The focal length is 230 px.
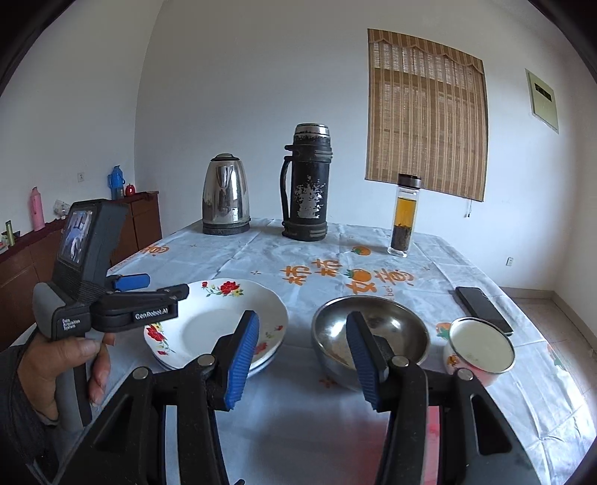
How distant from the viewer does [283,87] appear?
1464 mm

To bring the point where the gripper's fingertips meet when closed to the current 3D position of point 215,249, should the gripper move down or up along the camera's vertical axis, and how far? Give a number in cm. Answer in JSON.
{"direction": "up", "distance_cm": 5.8}

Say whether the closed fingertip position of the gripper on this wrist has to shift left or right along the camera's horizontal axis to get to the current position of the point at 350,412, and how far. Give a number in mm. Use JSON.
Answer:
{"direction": "right", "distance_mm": 46}

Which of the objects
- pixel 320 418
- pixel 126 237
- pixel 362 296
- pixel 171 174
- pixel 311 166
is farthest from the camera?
pixel 171 174

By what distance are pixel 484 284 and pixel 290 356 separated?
479mm

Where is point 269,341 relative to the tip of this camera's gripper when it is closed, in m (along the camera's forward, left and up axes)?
(0.100, 0.034, -0.051)

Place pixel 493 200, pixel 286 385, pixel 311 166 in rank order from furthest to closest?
pixel 493 200, pixel 311 166, pixel 286 385

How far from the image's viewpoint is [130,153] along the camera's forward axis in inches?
72.23

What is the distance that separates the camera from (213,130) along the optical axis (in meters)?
1.671

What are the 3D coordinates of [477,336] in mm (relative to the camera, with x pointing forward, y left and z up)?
(225, -236, -105)

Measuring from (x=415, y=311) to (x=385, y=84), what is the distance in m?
1.859

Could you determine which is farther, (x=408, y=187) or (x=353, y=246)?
(x=353, y=246)

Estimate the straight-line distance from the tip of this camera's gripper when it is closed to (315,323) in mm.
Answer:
96

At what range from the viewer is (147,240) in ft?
6.399

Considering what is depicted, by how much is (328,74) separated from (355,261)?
1.691m

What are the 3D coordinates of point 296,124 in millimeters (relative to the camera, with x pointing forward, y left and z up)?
(1572, 32, 1037)

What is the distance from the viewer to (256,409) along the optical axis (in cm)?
17.6

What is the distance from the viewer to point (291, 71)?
139.9 centimetres

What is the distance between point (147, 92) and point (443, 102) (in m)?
2.928

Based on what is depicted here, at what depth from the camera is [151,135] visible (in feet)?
5.795

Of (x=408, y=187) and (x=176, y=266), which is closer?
(x=176, y=266)

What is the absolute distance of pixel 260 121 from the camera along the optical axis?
5.241 ft

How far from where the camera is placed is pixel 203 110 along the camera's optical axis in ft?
5.286

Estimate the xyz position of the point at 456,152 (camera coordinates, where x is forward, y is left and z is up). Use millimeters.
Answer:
(1422, -1285, 863)

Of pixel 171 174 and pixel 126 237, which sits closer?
pixel 126 237

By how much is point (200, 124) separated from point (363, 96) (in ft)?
4.627

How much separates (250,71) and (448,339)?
2.151 meters
